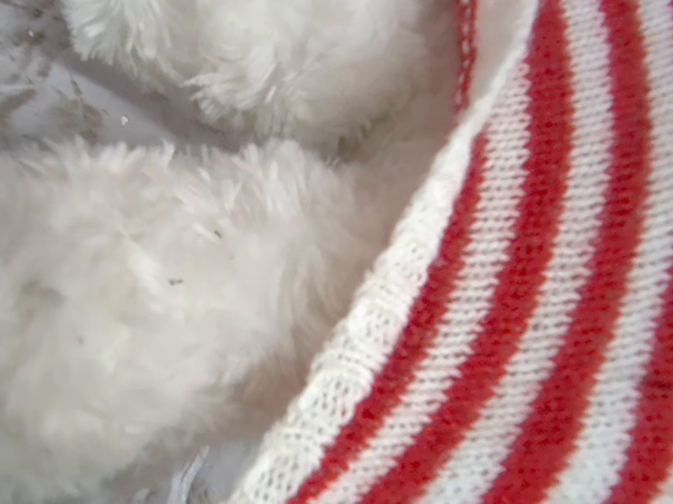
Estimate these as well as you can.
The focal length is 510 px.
[request] How far does pixel (146, 492) sit from pixel (575, 232) (centimeters)?
[reply] 11 cm
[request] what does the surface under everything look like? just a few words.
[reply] whitish-grey with brownish marks
[request] Estimate the distance between the camera and pixel (146, 492). [centimeters]
[reply] 13 cm
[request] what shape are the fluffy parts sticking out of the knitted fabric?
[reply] they're rounded and stubby, like plush limbs.
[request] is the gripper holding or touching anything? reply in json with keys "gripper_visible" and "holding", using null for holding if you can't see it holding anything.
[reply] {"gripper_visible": false, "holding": null}
[request] Out of pixel (575, 232) and pixel (89, 220), which one is the farther away?
[reply] pixel (575, 232)
[request] i need the depth for the sweater near (586, 241)
[centimeters]
[reply] 11 cm
